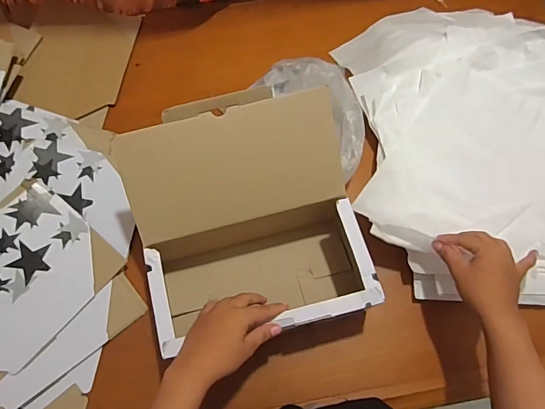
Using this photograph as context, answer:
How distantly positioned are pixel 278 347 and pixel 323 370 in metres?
0.070

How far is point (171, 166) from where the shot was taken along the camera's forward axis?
502 mm

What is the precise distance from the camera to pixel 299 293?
0.600 meters

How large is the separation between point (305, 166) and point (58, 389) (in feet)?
1.525

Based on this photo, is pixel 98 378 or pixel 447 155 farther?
pixel 447 155

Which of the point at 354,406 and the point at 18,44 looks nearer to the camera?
the point at 354,406

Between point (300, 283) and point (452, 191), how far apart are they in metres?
0.266

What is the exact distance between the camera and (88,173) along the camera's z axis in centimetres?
64.1

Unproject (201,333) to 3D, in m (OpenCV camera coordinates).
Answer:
(-0.080, 0.144, 0.436)

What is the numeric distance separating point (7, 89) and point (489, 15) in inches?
33.84

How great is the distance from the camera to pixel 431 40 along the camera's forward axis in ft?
2.374

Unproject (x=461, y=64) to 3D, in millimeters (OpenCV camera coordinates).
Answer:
(304, -226, 691)

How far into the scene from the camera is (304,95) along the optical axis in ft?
1.667

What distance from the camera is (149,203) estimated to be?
0.504 meters

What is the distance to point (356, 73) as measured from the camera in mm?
727

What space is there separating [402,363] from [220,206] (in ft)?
1.093

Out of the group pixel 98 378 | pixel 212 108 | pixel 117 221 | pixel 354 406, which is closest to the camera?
pixel 354 406

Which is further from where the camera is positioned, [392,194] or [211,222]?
[392,194]

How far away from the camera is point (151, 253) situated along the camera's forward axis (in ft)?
1.701

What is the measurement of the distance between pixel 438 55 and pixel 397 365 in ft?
1.654

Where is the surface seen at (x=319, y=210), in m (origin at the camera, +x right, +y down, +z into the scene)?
(0.071, 0.012, 0.628)

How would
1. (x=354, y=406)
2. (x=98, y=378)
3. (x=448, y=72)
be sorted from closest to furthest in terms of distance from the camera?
(x=354, y=406) < (x=98, y=378) < (x=448, y=72)

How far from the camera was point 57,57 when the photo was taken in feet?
2.392
